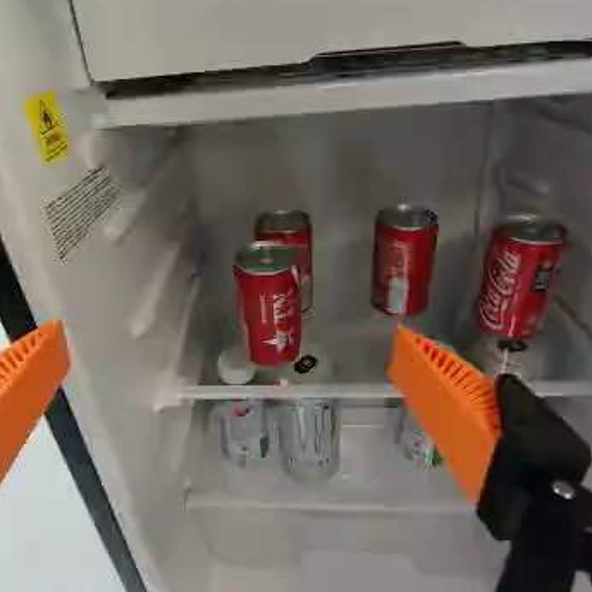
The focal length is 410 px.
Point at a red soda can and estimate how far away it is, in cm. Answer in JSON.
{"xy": [265, 265], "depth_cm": 34.3}
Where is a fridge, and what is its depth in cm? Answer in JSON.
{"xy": [167, 26], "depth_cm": 21.7}
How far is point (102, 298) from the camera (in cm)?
27.0
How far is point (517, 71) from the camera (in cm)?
22.4
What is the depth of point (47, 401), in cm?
15.9
